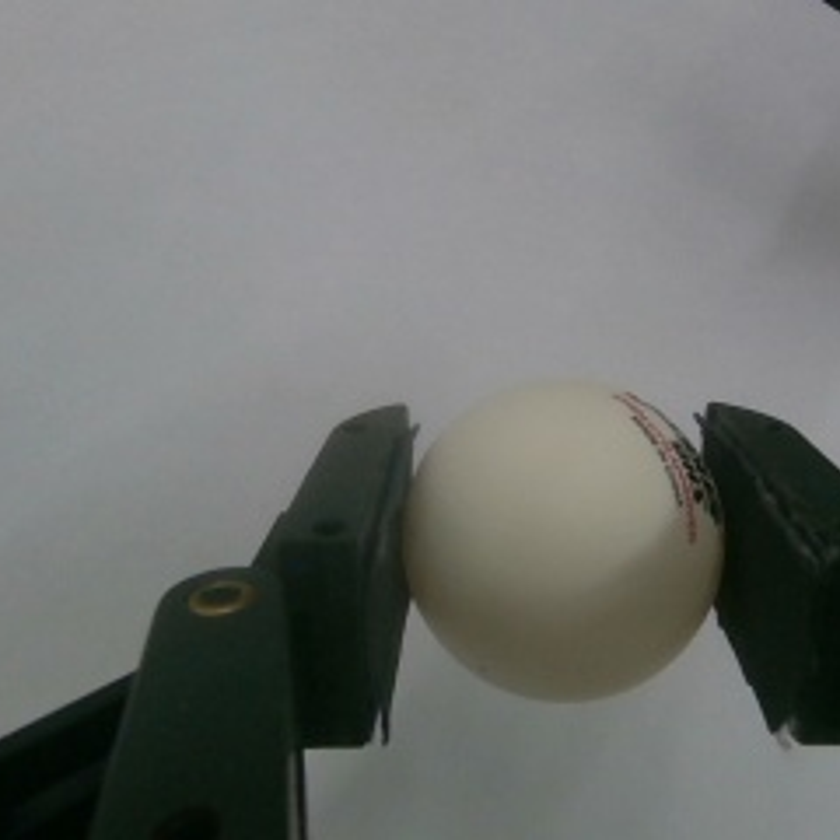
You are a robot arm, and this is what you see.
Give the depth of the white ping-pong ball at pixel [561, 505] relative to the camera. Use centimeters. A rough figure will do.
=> 7 centimeters.
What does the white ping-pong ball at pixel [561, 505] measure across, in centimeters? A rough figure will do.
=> 3 centimeters.
